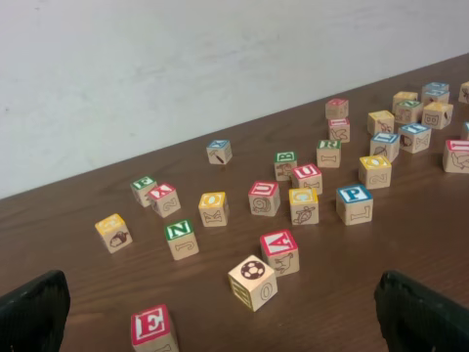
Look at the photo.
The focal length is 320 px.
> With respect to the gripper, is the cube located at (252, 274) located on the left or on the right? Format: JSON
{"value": "right"}
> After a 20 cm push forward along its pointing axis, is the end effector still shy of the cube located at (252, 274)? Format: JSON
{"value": false}
